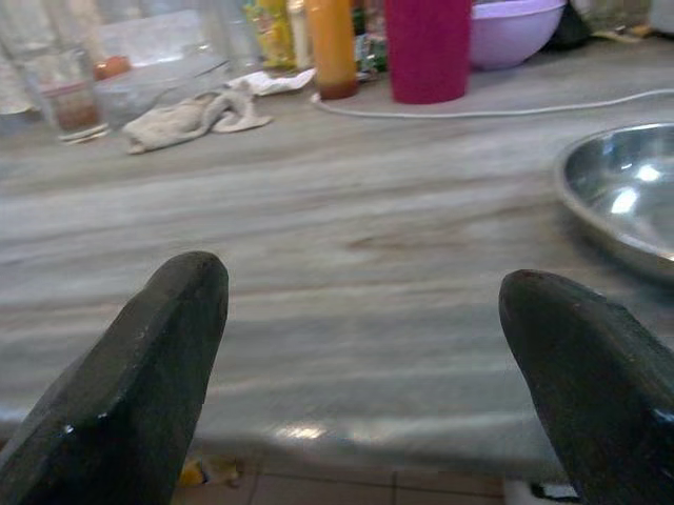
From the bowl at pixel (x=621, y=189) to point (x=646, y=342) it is 204 mm.
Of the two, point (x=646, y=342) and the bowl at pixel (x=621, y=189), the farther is the bowl at pixel (x=621, y=189).
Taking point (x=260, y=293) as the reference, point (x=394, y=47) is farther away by 220 mm.
